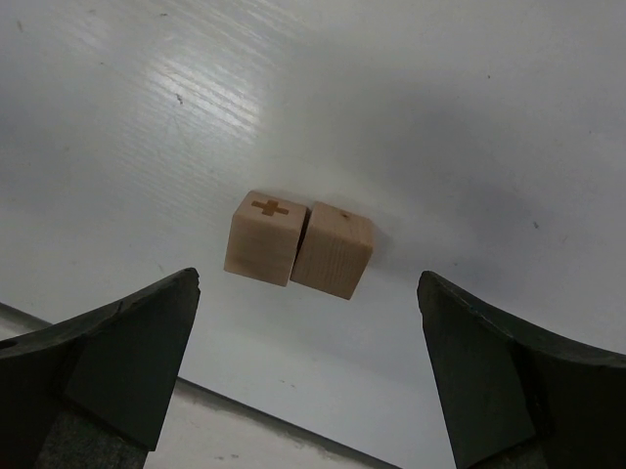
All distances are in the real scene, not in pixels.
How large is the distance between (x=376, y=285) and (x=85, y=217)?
159mm

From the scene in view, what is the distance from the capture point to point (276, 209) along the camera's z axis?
176mm

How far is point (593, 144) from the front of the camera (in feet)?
0.545

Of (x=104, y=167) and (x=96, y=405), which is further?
(x=104, y=167)

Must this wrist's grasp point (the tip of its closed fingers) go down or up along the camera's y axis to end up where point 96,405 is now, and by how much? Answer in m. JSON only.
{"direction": "down", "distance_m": 0.020}

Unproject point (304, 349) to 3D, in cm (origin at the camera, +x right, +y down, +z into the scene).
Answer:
(-1.0, 7.0, 23.1)

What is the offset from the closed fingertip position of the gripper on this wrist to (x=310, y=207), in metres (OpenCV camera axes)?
(0.000, -0.031, 0.040)

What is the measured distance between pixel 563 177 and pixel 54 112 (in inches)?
9.36

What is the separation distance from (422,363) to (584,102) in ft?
0.521

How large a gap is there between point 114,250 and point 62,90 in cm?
8.3

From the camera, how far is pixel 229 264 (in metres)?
0.173

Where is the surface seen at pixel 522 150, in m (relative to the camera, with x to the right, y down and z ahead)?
(0.090, -0.036, 0.170)

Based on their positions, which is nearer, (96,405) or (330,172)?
(96,405)

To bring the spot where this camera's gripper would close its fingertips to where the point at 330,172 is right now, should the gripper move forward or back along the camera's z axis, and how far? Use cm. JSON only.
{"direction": "forward", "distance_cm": 3.2}

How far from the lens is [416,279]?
0.668 feet

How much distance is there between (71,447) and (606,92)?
0.212 m

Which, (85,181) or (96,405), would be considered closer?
(96,405)

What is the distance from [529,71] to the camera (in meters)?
0.156

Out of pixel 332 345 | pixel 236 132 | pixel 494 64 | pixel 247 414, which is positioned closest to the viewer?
pixel 494 64

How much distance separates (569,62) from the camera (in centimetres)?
15.3

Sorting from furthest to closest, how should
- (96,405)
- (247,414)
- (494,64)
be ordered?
1. (247,414)
2. (494,64)
3. (96,405)

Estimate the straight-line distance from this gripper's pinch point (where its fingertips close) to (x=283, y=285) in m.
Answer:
0.030

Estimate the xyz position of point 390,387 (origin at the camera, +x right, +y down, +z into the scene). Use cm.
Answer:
(4.4, 9.7, 24.0)

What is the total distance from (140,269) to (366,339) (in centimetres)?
13.5

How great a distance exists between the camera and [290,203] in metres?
0.186

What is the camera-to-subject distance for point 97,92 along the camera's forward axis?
17.2 cm

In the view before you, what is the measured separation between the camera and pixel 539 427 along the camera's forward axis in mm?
67
